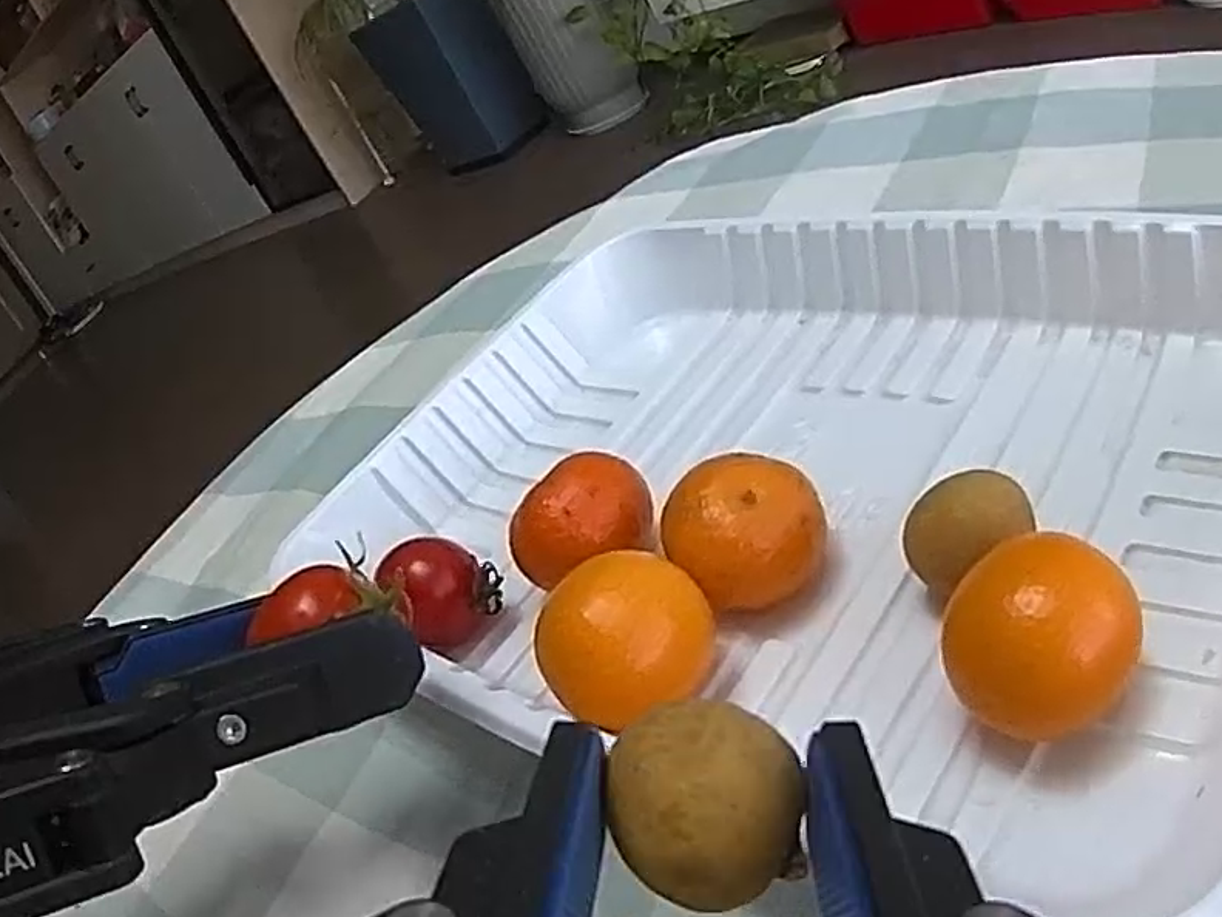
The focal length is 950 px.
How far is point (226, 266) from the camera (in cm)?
325.1
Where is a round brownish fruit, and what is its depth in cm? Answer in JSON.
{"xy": [702, 803], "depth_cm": 11.0}
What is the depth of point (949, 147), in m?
0.37
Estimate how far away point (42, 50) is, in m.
3.11
